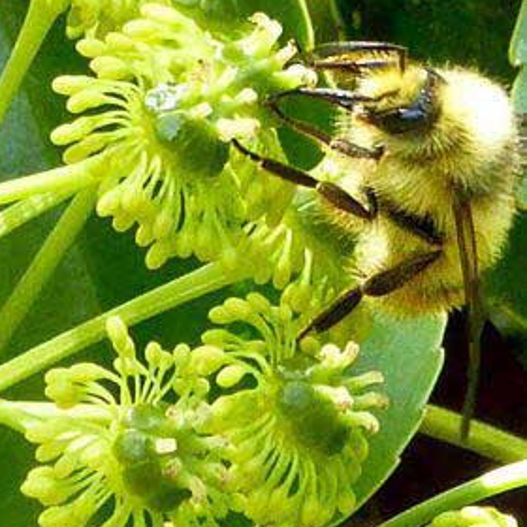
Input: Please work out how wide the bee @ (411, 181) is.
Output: It measures about 1.1 centimeters.
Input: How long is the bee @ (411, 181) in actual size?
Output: Maybe 2.3 centimeters.
